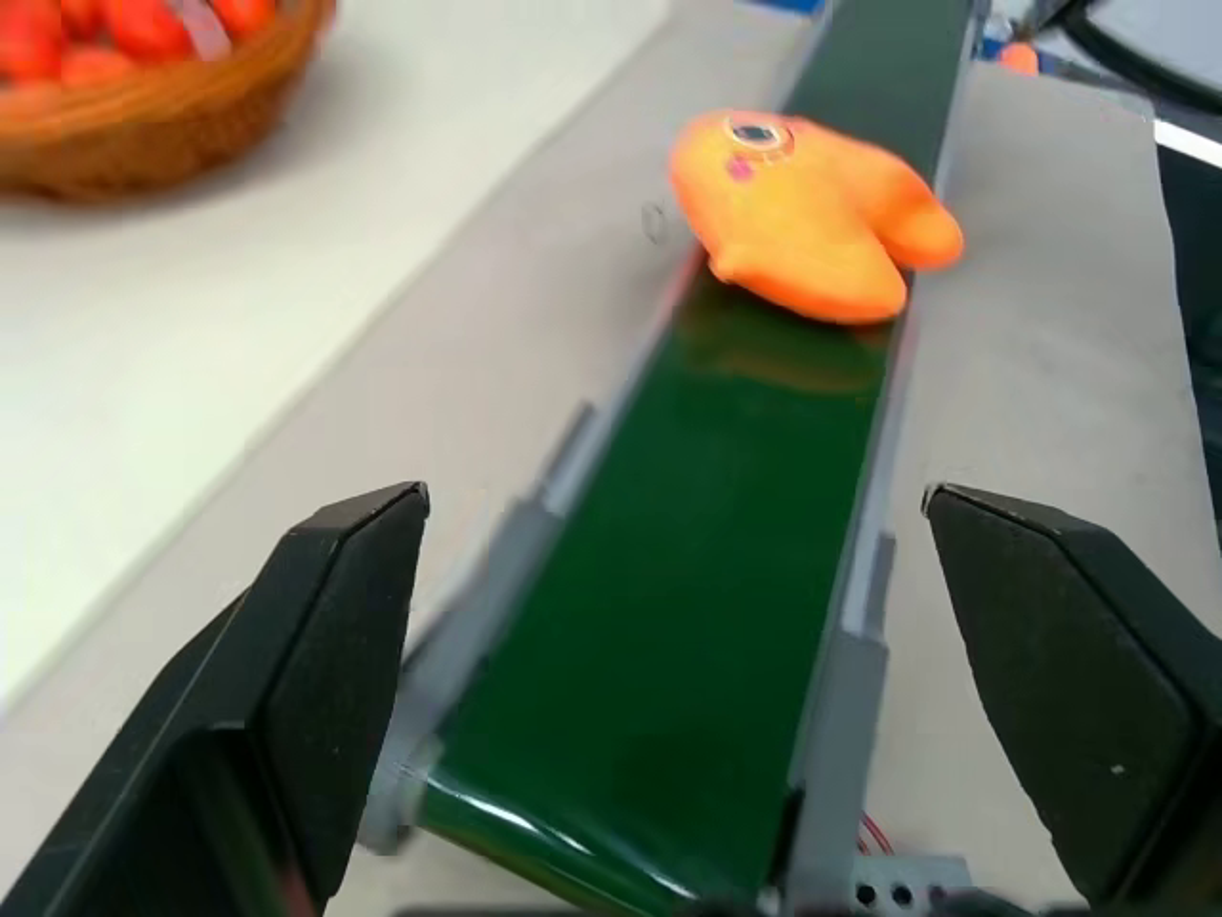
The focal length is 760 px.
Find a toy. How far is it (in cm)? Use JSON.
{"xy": [814, 213], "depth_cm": 25.6}
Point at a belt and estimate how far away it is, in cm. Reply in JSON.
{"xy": [709, 575], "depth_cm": 19.2}
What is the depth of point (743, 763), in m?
0.16
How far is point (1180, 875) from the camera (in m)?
0.06
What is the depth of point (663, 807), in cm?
15.6
